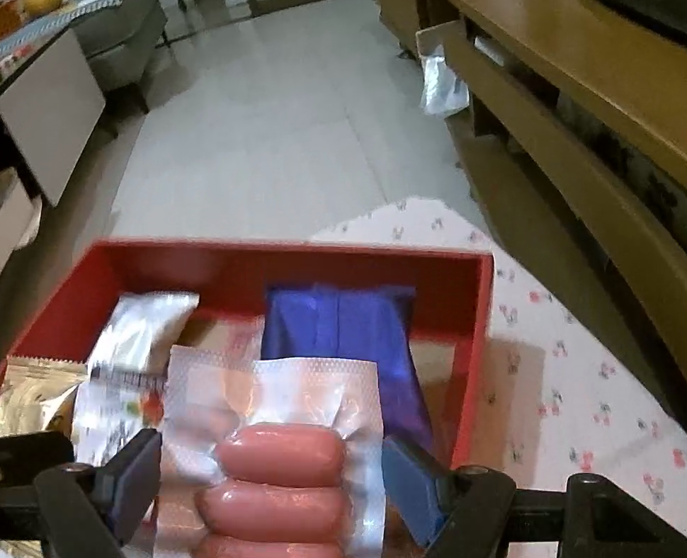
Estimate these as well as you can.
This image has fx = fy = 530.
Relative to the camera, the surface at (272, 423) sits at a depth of 135 mm.
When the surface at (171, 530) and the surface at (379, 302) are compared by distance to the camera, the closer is the surface at (171, 530).
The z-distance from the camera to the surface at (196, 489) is 125 mm.
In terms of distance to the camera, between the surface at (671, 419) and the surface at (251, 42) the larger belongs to the surface at (251, 42).
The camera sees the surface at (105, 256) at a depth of 372 mm.
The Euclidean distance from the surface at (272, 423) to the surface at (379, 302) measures 127 mm.
